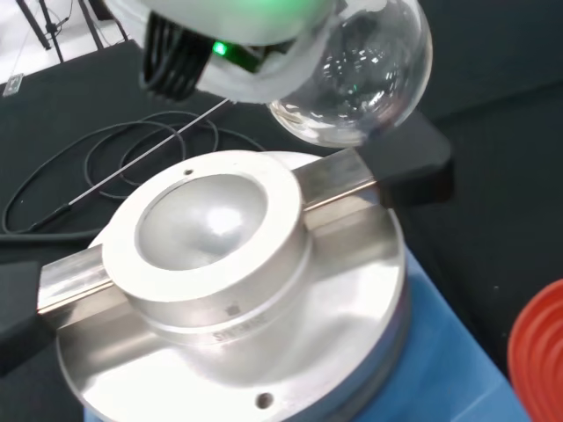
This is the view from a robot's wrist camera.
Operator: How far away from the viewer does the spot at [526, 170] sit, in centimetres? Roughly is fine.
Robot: 34 cm
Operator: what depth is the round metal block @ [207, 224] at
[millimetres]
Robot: 215 mm
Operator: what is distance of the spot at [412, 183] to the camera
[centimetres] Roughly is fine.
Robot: 20 cm
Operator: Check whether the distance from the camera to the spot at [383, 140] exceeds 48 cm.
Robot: No
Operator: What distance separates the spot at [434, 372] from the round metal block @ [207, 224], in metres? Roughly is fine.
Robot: 0.10 m
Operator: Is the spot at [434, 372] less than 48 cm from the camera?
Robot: Yes
